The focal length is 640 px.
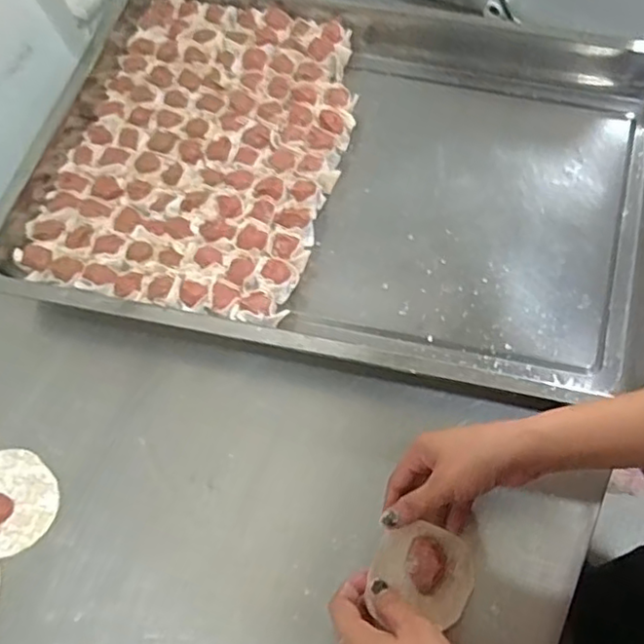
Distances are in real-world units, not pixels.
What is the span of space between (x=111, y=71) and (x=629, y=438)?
0.613 meters

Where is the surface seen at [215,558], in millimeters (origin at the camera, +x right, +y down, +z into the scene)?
(-77, 187, 517)

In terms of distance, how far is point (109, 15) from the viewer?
2.437ft

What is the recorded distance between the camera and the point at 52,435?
591mm

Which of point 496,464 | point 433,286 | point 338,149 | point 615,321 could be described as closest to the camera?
point 496,464

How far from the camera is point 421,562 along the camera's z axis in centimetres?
44.8

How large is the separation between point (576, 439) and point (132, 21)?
0.622 meters

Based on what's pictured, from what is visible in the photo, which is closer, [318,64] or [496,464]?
[496,464]

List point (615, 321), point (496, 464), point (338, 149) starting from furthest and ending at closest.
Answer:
1. point (338, 149)
2. point (615, 321)
3. point (496, 464)

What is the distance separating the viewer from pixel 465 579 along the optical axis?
46.0cm

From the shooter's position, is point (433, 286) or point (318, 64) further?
point (318, 64)

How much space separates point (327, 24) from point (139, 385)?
0.398m

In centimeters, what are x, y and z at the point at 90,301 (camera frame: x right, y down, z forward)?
(-17.8, -1.2, 57.9)

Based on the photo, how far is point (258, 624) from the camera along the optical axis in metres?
0.490

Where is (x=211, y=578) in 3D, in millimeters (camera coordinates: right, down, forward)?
(-79, 200, 511)

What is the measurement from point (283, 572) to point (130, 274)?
0.287 meters

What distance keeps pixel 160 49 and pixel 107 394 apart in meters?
0.355

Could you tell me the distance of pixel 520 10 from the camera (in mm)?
754

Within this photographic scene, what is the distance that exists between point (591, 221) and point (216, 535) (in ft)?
1.415

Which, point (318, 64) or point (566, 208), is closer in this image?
point (566, 208)

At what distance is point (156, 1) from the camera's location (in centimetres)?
74.5

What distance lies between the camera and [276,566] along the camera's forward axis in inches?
19.87

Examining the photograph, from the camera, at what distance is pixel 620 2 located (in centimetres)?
67.2
